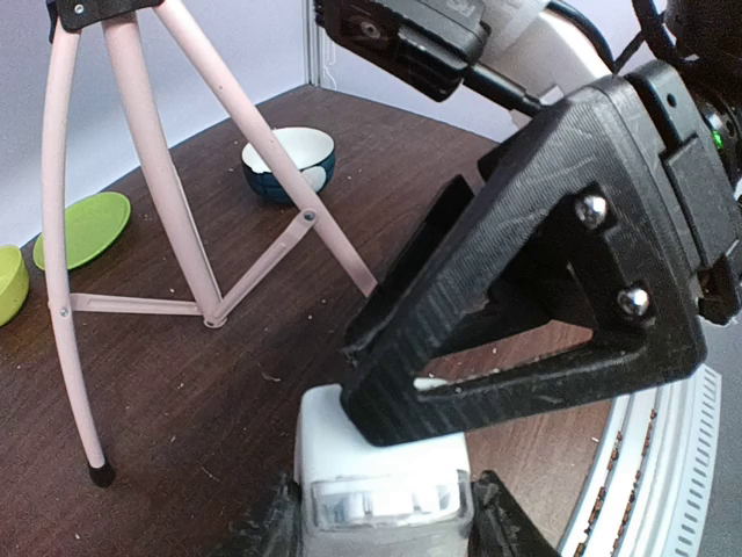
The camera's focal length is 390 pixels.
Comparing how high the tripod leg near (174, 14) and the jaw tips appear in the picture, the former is higher.
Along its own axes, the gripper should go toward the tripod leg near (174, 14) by 9.8 centimetres to the left and 14.8 centimetres up.
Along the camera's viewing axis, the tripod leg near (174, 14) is 13.2 centimetres out.
